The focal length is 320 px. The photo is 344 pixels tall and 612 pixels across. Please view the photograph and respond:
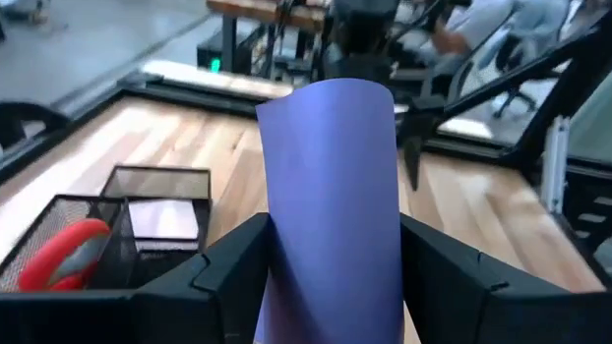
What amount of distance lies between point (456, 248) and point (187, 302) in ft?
0.21

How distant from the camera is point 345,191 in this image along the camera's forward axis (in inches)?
3.30

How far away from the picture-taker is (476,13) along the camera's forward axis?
5.489ft

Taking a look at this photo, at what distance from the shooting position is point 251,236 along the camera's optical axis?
85 millimetres

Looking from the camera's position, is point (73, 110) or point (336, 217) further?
point (73, 110)

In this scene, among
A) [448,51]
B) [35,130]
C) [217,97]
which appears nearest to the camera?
[35,130]

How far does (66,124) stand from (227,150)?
22.7 centimetres

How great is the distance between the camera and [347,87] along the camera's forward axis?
0.09 metres

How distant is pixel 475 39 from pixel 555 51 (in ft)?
4.91

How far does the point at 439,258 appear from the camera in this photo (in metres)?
0.07

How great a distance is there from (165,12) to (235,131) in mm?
4336

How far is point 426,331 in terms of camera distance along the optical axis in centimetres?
8.1

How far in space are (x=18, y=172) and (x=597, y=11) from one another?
775 mm

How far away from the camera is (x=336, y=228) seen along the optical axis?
0.272ft

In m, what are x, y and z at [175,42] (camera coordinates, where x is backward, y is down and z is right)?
(-3.240, -1.323, -1.333)

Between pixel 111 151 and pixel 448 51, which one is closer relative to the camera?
pixel 111 151

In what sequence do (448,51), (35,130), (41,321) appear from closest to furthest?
(41,321) < (35,130) < (448,51)

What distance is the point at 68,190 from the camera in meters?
0.38

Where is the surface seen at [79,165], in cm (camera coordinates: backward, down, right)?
(-41.2, -0.8, -29.7)

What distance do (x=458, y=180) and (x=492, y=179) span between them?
0.223 feet

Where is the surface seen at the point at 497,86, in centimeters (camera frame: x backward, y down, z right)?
(-49.5, -13.3, 29.8)

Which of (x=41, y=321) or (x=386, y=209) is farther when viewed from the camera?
(x=386, y=209)

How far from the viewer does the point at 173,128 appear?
1.692 feet
